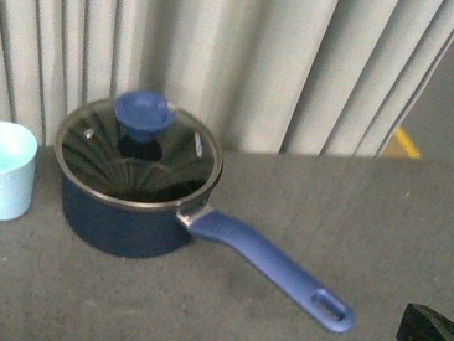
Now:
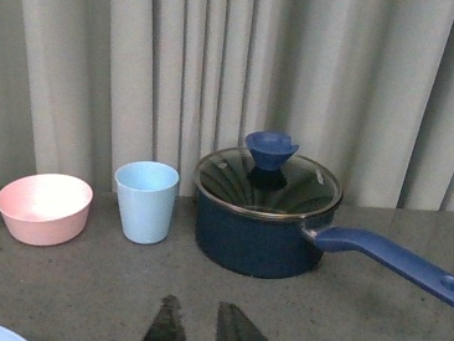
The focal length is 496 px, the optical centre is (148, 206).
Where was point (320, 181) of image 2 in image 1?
[199, 152]
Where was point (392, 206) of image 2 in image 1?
[275, 150]
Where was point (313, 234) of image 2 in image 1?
[187, 222]
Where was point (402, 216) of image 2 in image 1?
[283, 164]
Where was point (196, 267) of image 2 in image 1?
[63, 248]
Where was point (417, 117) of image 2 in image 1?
[305, 65]
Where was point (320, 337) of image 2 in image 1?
[192, 331]
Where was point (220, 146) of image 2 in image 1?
[89, 95]
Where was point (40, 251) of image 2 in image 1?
out of view
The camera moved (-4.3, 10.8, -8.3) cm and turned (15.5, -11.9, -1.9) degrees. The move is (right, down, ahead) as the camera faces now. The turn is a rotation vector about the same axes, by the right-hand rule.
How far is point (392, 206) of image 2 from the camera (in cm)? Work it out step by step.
Same point in image 1: (275, 150)
Lens distortion: small
With the camera's turn undone = (275, 150) rotated by (-15.5, 11.9, 1.9) degrees = (394, 293)
Parallax in y = 293 − 206 = 87 px
Pixels from centre = 293 − 206 = 87 px
Depth = (focal length × move down − pixels from centre × move ahead) ÷ parallax = (496 × 10.8 − 87 × (-8.3)) ÷ 87 = (5356.8 − (-722.1)) ÷ 87 = 6078.9 ÷ 87 = 69.9 cm
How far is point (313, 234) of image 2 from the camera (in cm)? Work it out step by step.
Same point in image 1: (187, 222)
Lens distortion: small
With the camera's turn undone = (187, 222) rotated by (-15.5, 11.9, 1.9) degrees = (296, 368)
Parallax in y = 368 − 234 = 134 px
Pixels from centre = 368 − 206 = 162 px
Depth = (focal length × move down − pixels from centre × move ahead) ÷ parallax = (496 × 10.8 − 162 × (-8.3)) ÷ 134 = (5356.8 − (-1344.6)) ÷ 134 = 6701.4 ÷ 134 = 50.0 cm
